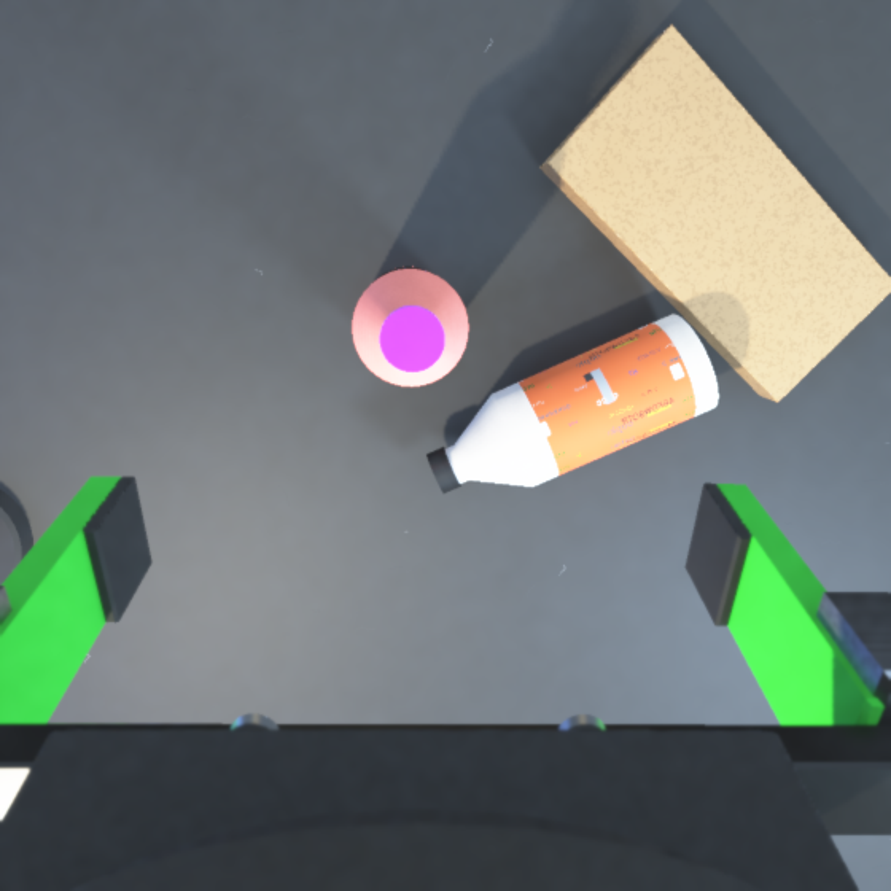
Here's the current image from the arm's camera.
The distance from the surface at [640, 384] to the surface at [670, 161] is 14.5 centimeters.
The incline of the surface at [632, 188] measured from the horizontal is 0 deg.
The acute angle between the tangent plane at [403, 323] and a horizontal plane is 0 deg.
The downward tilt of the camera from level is 75 deg.
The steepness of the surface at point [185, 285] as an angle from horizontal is 0 deg.
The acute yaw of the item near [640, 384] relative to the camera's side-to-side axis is 24 deg.
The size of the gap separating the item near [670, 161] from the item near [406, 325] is 9.9 centimeters.
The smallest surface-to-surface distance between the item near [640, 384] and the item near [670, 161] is 1.0 centimeters.
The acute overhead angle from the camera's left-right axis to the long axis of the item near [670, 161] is 43 deg.
